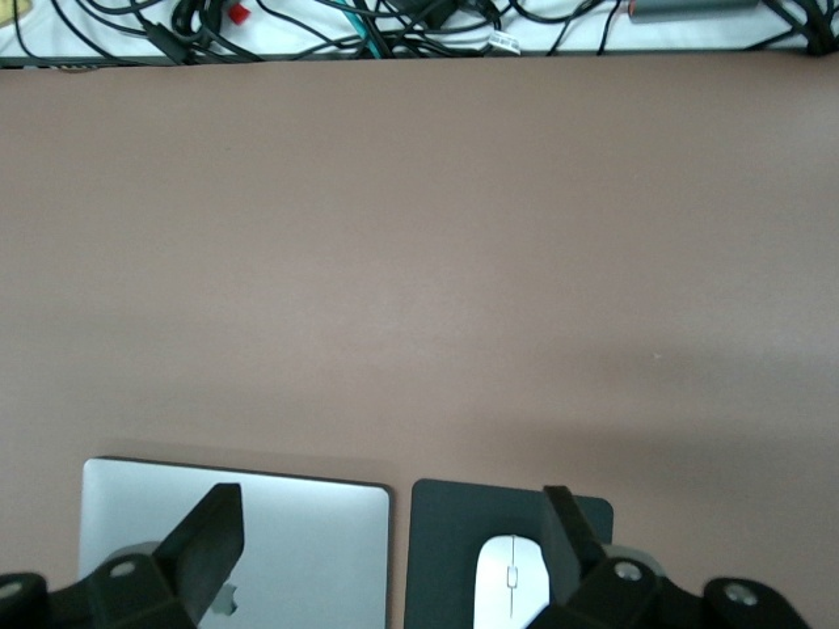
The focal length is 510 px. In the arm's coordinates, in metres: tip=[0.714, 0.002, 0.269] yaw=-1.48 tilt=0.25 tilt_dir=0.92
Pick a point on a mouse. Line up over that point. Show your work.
Mouse: pixel (511, 575)
Going straight down, the gripper lands at: (470, 417)
Error right in the picture ≈ 0.031 m
Error up in the picture ≈ -0.121 m
Picture right, in the arm's axes = (cos(yaw), sin(yaw)) = (cos(-1.48), sin(-1.48)) = (0.091, -0.996)
Picture up, in the arm's axes = (-sin(yaw), cos(yaw)) = (0.996, 0.091)
Move = error right · picture right + error up · picture up = 0.031 · (0.091, -0.996) + (-0.121) · (0.996, 0.091) = (-0.118, -0.042) m
Target = tip + move = (0.714, 0.002) + (-0.118, -0.042) = (0.596, -0.040) m
Length of the move = √((-0.118)² + (-0.042)²) = 0.125 m
Lined up before moving (within 0.02 m)? 0.125 ≥ 0.02, so no
